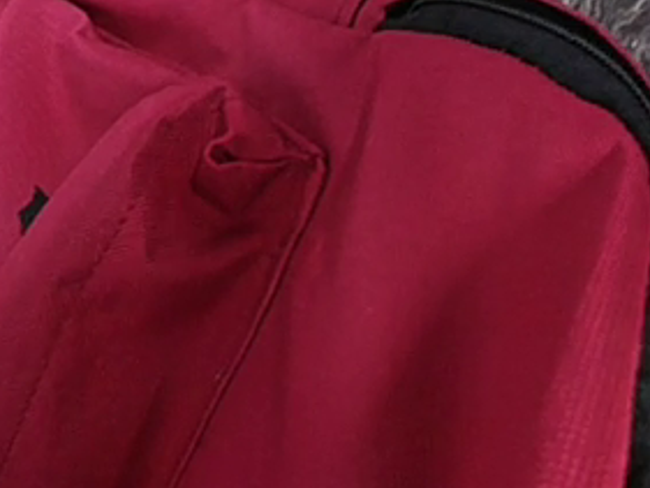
Input: So how far is the point at [133, 468] from the point at [190, 223], in mm?
Output: 65 mm
Input: Tell me how far it is between the point at [135, 456] and the point at [114, 267]. Give it in mm.
Output: 49 mm
Input: What's the distance to the point at [202, 468] from the camera position, in mm?
Output: 188 mm
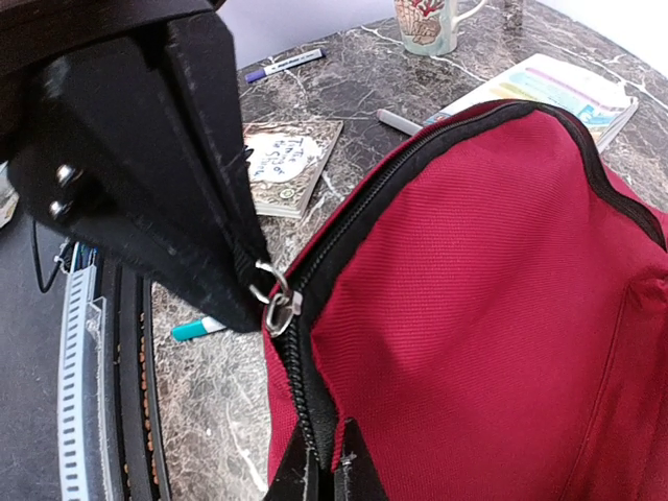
Input: So how far is the point at [616, 91] from the point at [601, 182], in mm?
Output: 223 mm
Input: Tell me how far it is between the point at [607, 389] and the point at [255, 469]. Give it in mm.
Output: 223 mm
Input: What's the distance to the point at [421, 234] from the camera position, in mm?
Output: 115 mm
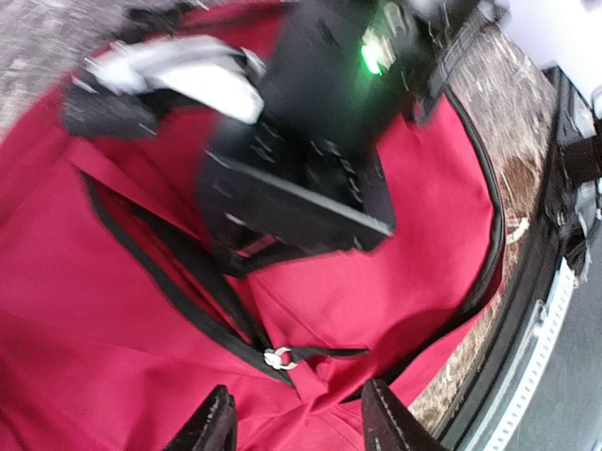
Input: So how far is the point at [442, 388] from the point at [534, 284], in mm?
Output: 164 mm
Input: Tell me how far it is between the point at [55, 412] and the point at [312, 136]. Give it in mm.
Output: 236 mm
Input: What's the distance to the point at [349, 412] from the camera position, in mm?
Output: 206 mm
